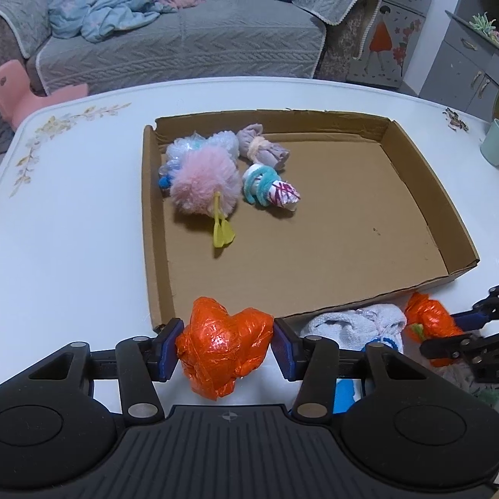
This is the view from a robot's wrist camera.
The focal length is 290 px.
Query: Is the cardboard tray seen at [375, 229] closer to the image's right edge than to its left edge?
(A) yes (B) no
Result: A
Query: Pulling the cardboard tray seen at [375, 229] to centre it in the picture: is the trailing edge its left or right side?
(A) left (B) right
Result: B
